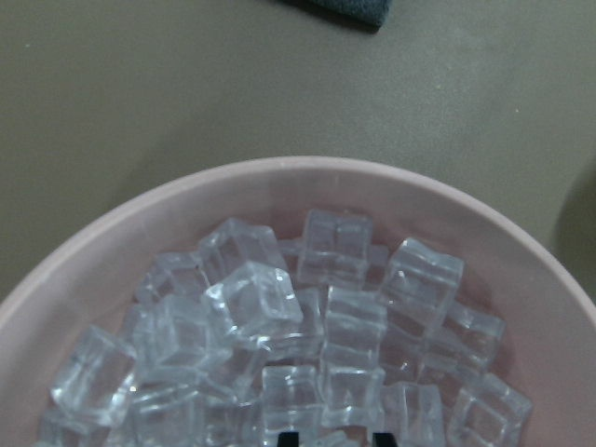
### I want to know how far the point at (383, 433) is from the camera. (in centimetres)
The camera is 13.4 centimetres from the point at (383, 433).

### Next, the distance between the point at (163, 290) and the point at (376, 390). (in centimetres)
Best guess: 8.6 centimetres.

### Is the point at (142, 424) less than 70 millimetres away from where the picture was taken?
No

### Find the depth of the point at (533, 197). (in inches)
The point at (533, 197) sits about 9.4 inches away.

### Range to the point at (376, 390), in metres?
Around 0.158 metres.

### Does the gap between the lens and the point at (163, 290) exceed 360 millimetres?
No

